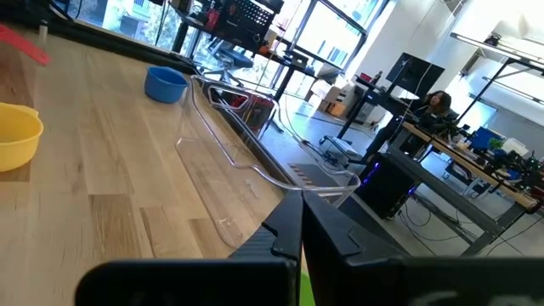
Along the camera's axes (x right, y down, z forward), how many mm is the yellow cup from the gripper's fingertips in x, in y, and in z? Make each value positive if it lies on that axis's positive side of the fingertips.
(-266, -46, 162)

